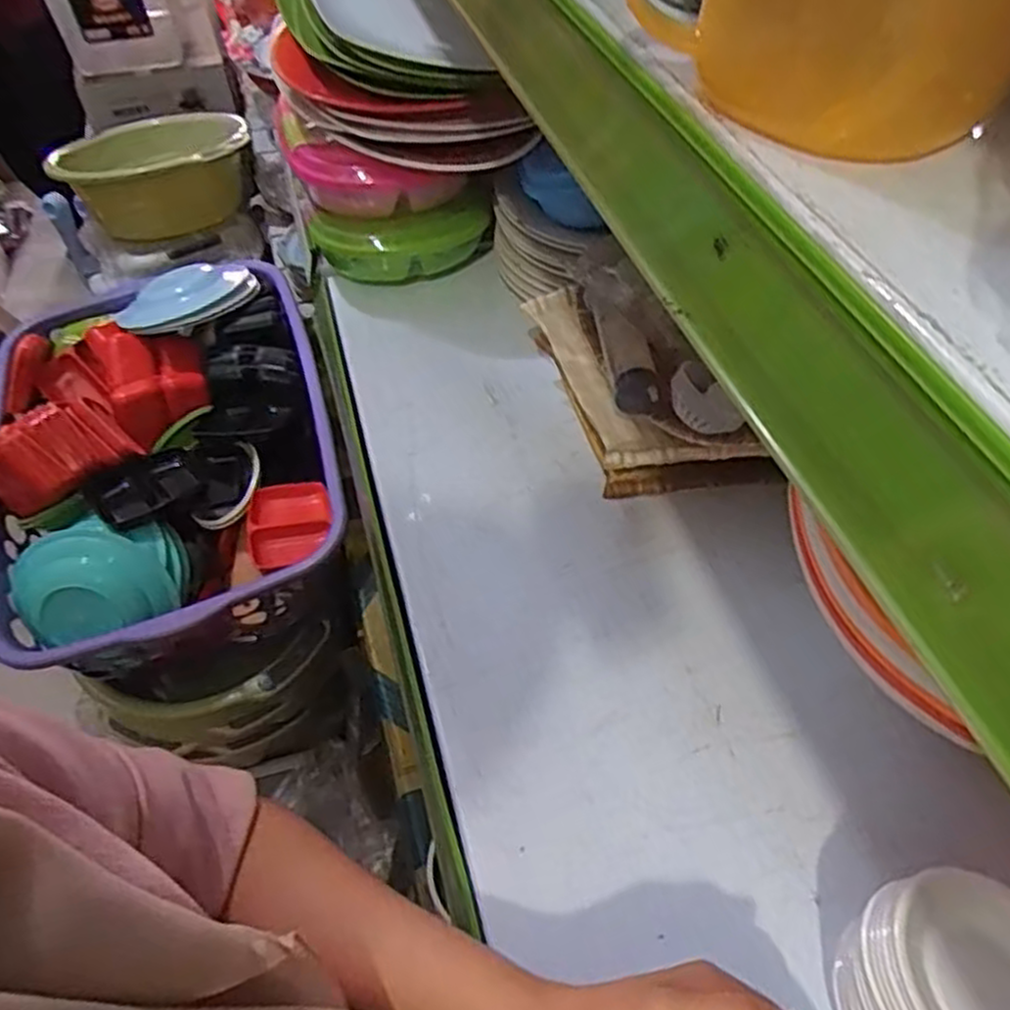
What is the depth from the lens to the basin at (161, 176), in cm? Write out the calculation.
Edges: (49, 178), (250, 138)
Real span parallel to the image plane ≈ 28.7 cm
Span in pixels = √((250 - 49)² + (178 - 138)²) = 205 px
Focal length ≈ 770 px
Depth = focal length × real span / span in pixels = 770 × 28.7 / 205 = 107.8 cm
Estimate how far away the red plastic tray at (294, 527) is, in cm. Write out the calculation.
Edges: (283, 484), (282, 569)
Real span parallel to the image plane ≈ 8.1 cm
Span in pixels = √((283 - 282)² + (569 - 484)²) = 85 px
Depth = focal length × real span / span in pixels = 770 × 8.1 / 85 = 73.4 cm
